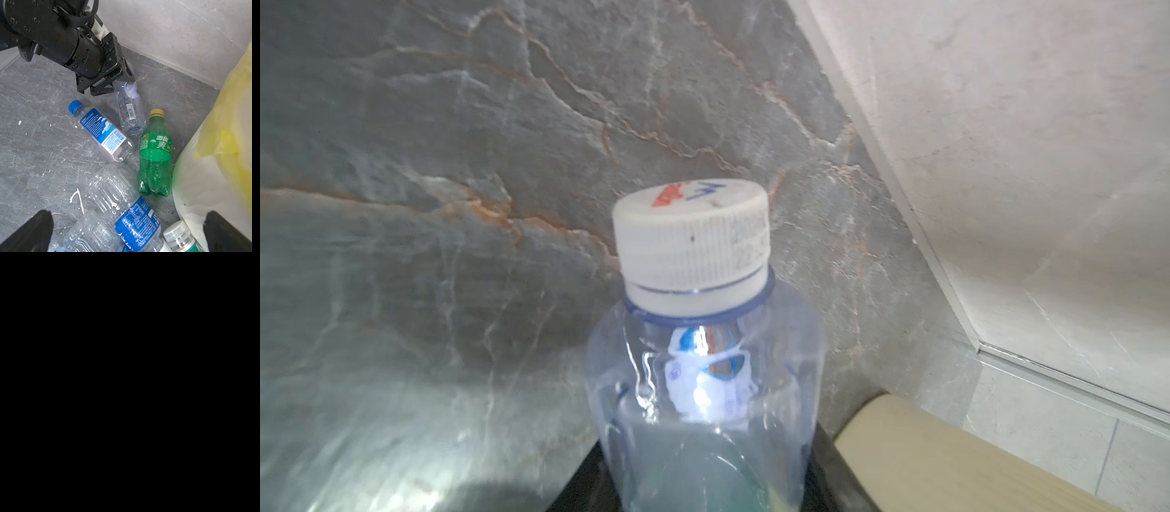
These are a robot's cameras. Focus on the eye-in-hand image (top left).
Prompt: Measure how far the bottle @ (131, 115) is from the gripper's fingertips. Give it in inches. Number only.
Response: 9.2

